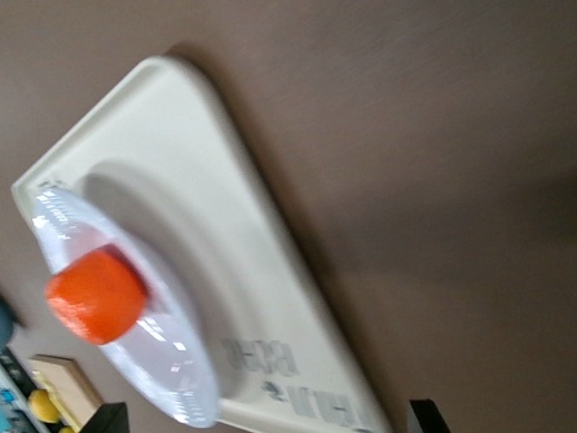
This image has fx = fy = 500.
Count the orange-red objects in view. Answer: One
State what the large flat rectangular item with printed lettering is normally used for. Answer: It is normally used for carrying or serving food and dishes.
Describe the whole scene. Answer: A cream rectangular tray with dark lettering lies on a plain brown surface, with a shiny white plate over part of it and a bright orange-red object on the plate. At the lower left there are a few partly visible items, including something yellow and a light wooden piece. Two dark gripper tips show at the bottom edge.
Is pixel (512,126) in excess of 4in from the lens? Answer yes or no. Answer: yes
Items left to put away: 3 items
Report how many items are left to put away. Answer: 3 items
